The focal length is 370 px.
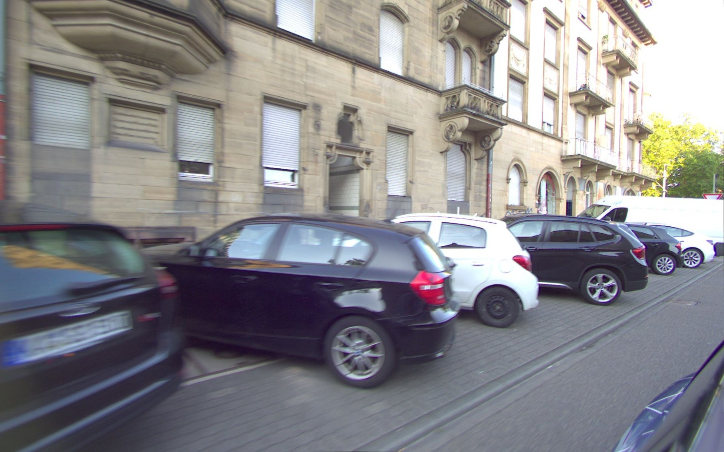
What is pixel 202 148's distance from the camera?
837 centimetres

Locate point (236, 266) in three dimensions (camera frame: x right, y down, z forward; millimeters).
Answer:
(-1134, 403, 3527)

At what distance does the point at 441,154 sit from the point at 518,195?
20.3 feet

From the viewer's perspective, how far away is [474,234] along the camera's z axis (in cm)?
553

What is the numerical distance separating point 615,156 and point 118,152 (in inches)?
1024

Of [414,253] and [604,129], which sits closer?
[414,253]

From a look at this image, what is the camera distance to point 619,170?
25040 mm

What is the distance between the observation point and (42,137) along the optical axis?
6.58 m

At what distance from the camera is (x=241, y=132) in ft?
28.5

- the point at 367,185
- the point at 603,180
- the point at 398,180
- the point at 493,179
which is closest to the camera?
the point at 367,185

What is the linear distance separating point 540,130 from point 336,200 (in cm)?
1175

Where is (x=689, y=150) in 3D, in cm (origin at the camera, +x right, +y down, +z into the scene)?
(5630, -1159, 6352)

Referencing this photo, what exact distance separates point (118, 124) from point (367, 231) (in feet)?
21.1

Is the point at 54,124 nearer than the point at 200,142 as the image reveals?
Yes

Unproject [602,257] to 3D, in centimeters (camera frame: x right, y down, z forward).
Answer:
(440, 62, 671)

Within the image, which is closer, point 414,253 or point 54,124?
point 414,253

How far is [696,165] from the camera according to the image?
60.0m

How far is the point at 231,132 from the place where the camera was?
8.55 metres

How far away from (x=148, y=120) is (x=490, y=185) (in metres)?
12.4

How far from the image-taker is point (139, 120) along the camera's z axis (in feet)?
24.6

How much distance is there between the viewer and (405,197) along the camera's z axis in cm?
1227

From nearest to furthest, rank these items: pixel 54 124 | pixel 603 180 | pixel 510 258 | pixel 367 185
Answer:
pixel 510 258
pixel 54 124
pixel 367 185
pixel 603 180

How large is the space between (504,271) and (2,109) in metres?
8.13
